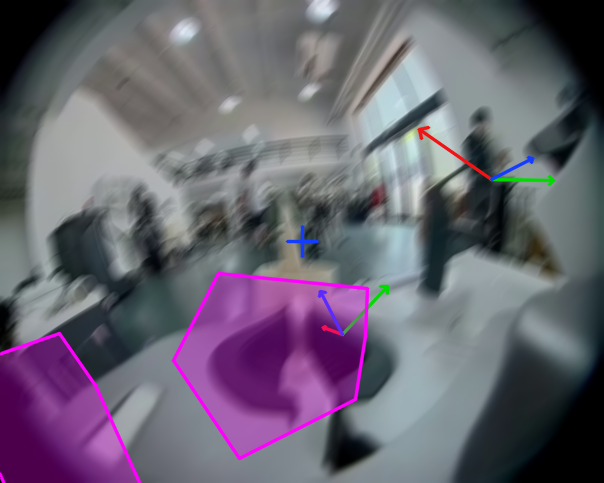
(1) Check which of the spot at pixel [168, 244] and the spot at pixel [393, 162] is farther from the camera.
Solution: The spot at pixel [393, 162]
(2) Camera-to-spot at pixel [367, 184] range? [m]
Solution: 4.17 m
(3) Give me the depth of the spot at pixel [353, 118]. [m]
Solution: 4.45 m
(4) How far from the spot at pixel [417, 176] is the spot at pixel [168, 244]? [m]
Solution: 6.30 m
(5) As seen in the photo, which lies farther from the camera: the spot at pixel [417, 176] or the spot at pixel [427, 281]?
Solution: The spot at pixel [417, 176]
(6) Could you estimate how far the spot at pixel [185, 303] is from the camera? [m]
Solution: 1.01 m
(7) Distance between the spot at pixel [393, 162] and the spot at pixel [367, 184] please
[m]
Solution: 1.05 m
